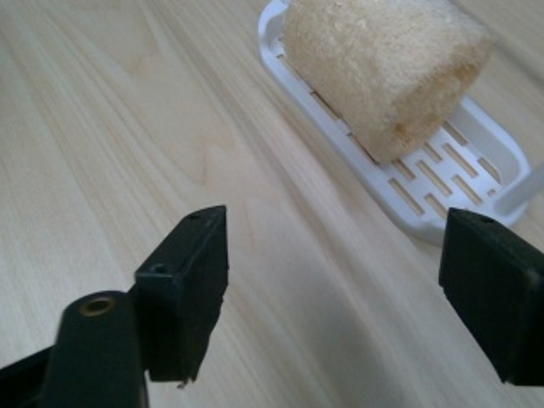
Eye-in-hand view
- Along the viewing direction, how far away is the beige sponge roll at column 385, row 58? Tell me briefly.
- Measured from the camera, the beige sponge roll at column 385, row 58 is 5.2 inches away.
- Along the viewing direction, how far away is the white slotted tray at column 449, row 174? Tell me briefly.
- Measured from the camera, the white slotted tray at column 449, row 174 is 6.8 inches away.
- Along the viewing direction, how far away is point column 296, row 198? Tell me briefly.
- Measured from the camera, point column 296, row 198 is 6.8 inches away.
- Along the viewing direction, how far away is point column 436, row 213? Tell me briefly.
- Measured from the camera, point column 436, row 213 is 6.4 inches away.
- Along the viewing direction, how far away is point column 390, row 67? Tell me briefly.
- Measured from the camera, point column 390, row 67 is 5.1 inches away.
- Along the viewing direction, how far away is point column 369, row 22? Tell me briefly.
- Measured from the camera, point column 369, row 22 is 5.3 inches away.
